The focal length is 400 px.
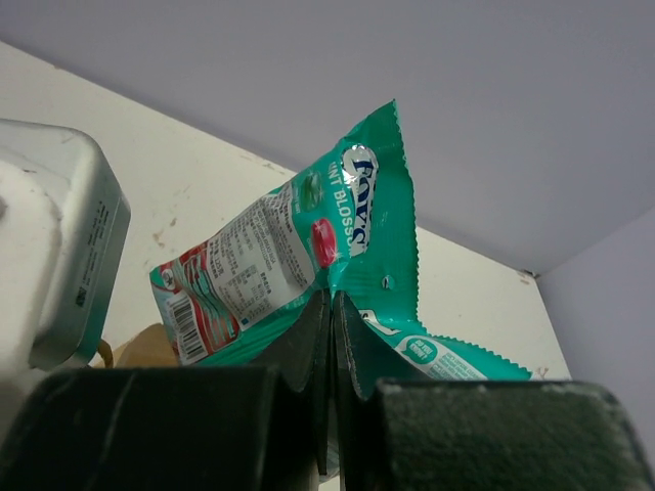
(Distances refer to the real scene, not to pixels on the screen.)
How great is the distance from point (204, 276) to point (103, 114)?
51.0 centimetres

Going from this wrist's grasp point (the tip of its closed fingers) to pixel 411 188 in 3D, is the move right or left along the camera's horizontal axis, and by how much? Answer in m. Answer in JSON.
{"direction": "right", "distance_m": 0.029}

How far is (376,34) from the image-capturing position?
55.5 centimetres

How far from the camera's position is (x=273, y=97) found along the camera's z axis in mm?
625

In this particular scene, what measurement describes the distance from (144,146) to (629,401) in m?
0.941

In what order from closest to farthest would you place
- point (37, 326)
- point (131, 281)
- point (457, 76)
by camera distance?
point (37, 326) → point (131, 281) → point (457, 76)

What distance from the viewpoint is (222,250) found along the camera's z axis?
0.181m

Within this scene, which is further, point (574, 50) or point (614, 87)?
point (614, 87)

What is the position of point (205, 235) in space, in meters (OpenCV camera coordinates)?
(-0.175, -0.022, 0.540)

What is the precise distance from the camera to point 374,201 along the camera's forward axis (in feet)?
0.493

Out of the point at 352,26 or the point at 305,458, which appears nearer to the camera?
the point at 305,458

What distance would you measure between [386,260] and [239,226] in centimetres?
6.9

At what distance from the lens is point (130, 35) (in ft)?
1.809

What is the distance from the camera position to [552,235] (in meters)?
0.878

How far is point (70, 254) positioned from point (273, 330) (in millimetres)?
105

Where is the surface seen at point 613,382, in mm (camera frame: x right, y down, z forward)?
(541, 254, 775)

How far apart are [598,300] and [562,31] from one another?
56.6cm

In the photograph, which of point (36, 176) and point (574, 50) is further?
point (574, 50)

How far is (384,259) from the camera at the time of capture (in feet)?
0.491

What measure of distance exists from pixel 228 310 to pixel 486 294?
0.724m

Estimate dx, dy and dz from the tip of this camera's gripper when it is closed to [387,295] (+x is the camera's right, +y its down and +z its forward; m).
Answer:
(0.021, -0.002, 0.001)

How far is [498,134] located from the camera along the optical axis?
2.232ft

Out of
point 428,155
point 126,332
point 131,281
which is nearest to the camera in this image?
point 126,332

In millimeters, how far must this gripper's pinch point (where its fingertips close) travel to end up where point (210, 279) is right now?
65

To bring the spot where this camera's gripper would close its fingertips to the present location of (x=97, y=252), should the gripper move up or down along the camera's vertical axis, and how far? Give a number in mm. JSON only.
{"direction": "up", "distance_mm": 18}

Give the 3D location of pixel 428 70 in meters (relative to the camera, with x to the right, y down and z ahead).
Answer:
(0.138, -0.270, 0.595)

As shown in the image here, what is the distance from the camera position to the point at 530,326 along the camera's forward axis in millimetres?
826
